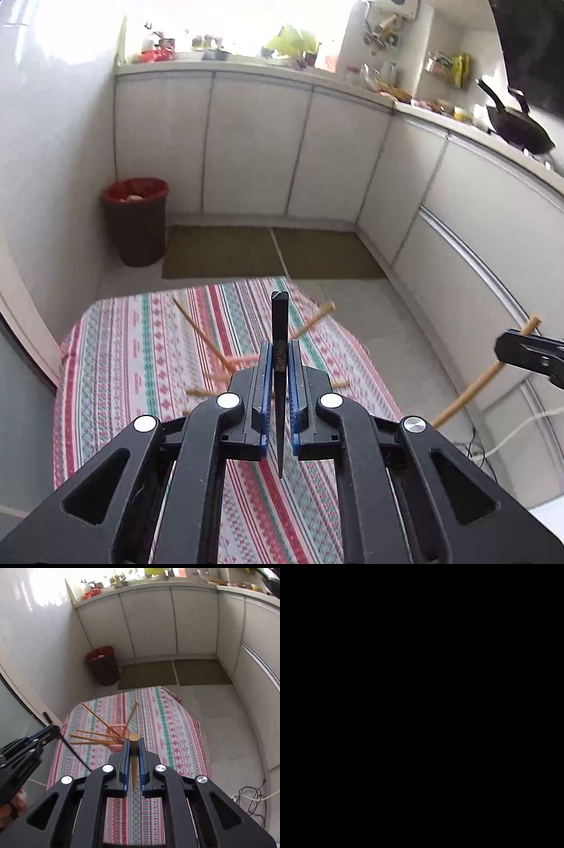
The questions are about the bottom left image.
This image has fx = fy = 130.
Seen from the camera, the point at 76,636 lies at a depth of 34.7 inches.
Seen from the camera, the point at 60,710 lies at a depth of 28.8 inches.
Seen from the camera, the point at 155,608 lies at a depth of 32.3 inches.
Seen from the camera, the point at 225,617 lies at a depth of 27.2 inches.
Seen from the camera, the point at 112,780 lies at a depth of 2.7 inches.
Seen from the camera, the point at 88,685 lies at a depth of 42.3 inches.
